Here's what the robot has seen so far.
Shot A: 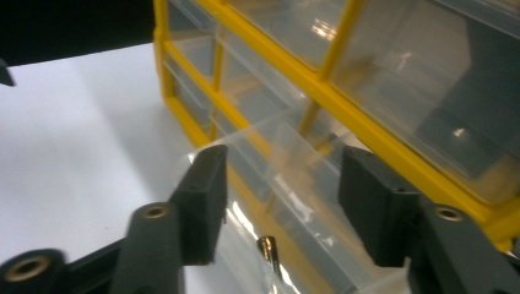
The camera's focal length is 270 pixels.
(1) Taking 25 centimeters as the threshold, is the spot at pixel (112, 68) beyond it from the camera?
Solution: yes
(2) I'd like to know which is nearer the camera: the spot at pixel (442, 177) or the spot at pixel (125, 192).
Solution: spot at pixel (442, 177)
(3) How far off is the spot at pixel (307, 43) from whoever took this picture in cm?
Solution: 18.1
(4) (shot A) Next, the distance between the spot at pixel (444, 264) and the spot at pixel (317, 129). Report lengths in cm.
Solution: 15.6
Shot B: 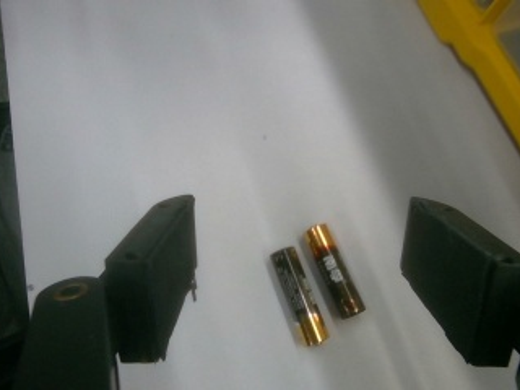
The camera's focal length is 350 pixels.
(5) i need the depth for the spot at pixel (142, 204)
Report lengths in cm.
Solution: 19.7
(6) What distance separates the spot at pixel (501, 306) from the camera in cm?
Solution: 6.8
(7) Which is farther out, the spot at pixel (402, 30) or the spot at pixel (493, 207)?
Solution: spot at pixel (402, 30)
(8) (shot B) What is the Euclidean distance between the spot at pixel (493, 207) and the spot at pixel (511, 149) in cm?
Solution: 4.5
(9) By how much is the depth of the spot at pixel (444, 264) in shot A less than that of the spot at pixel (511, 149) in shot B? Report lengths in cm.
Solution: 16.8
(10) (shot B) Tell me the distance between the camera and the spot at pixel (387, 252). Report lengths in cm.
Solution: 19.5
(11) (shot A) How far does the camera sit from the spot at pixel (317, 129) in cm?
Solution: 20.4
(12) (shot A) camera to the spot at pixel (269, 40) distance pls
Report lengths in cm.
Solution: 20.6
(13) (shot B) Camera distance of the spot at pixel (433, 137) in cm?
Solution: 22.1
